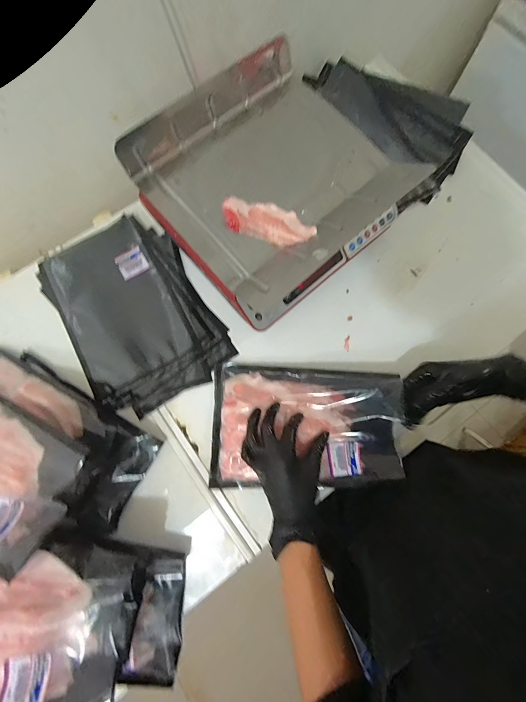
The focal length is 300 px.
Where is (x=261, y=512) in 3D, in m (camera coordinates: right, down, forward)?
(-0.002, 0.254, 0.478)

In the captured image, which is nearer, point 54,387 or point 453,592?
point 453,592

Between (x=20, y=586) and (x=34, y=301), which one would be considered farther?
(x=34, y=301)

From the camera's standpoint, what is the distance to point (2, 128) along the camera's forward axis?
490mm

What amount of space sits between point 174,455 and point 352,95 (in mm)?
804

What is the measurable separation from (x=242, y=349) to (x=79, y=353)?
0.946 feet

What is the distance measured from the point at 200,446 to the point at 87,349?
266 millimetres

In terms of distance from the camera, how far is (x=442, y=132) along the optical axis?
573mm

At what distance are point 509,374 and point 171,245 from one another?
58.6cm

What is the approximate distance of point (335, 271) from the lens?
0.542 meters

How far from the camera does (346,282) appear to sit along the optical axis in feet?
1.822

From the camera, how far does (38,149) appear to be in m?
0.528

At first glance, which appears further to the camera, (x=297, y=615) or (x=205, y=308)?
(x=205, y=308)

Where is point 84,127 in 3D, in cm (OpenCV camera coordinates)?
(-31.1, -38.8, 52.9)

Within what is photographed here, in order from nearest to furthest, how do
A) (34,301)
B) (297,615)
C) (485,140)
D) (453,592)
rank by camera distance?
(297,615)
(453,592)
(34,301)
(485,140)

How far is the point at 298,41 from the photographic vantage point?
0.921 meters

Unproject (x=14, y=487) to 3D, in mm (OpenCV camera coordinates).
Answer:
(-339, 185, 414)

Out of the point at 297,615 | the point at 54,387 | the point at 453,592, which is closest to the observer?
the point at 297,615

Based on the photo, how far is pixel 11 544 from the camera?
383mm

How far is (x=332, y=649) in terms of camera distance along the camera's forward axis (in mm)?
350

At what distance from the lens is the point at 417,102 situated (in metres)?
0.594

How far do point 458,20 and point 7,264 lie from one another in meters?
1.334

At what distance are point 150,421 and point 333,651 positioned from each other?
15.19 inches
